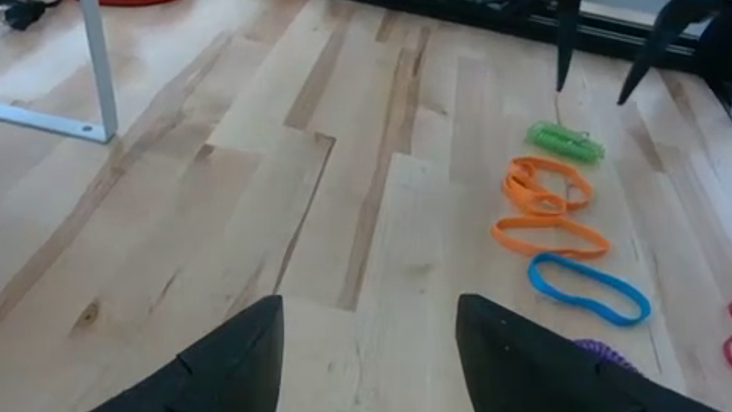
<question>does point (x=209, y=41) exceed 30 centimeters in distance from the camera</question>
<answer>yes</answer>
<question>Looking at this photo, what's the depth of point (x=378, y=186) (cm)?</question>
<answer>35.3 centimeters</answer>
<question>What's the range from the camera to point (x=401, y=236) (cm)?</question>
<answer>31.9 centimeters</answer>
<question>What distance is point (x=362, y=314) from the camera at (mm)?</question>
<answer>269 millimeters</answer>
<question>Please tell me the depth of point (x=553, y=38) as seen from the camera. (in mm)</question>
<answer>594 millimeters</answer>
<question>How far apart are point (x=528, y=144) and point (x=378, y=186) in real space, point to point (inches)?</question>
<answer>5.9 inches</answer>
